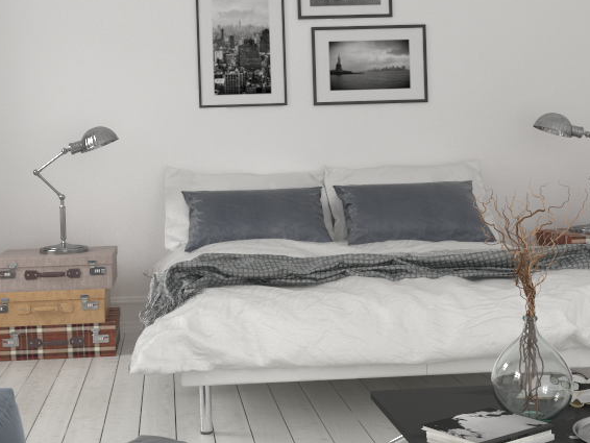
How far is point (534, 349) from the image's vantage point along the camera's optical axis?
2.54 m

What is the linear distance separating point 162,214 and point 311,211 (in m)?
1.03

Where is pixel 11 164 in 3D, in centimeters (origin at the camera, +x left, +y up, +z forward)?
(173, 35, 552)

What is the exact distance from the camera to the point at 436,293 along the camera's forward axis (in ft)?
12.0

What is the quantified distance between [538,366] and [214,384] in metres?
1.37

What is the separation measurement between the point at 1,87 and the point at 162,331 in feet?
9.03

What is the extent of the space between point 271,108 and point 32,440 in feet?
9.25

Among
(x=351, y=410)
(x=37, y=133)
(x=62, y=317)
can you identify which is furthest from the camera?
(x=37, y=133)

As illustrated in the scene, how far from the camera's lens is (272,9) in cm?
567

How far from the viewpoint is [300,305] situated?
3533 millimetres

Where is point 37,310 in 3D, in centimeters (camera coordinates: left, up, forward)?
(137, -47, 487)

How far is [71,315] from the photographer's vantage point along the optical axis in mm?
4928

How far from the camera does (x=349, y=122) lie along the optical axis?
5.79 metres

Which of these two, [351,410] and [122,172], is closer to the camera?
[351,410]

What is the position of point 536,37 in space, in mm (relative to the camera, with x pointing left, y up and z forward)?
(-1517, 1167, 5921)

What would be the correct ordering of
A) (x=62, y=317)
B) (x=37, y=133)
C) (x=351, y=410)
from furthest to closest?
1. (x=37, y=133)
2. (x=62, y=317)
3. (x=351, y=410)

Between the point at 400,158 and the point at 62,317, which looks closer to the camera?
the point at 62,317

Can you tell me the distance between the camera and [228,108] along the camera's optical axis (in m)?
5.68

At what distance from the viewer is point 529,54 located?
5.92m

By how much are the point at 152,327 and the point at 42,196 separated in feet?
7.77

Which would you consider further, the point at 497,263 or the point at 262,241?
the point at 262,241

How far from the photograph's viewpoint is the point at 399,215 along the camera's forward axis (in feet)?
17.0

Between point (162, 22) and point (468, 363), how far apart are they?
9.93 ft
